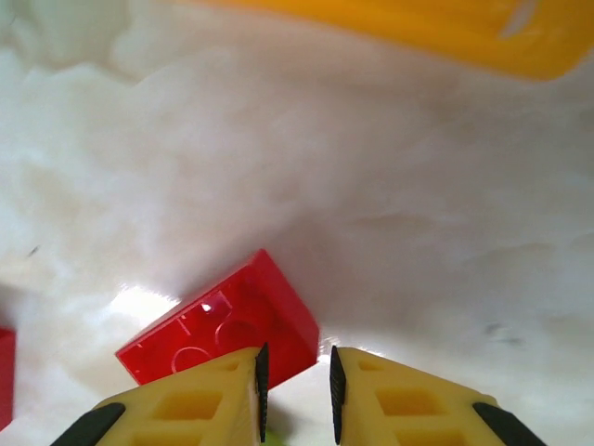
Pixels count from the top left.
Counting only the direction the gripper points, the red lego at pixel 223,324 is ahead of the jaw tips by 1.3cm.
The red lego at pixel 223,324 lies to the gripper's left.
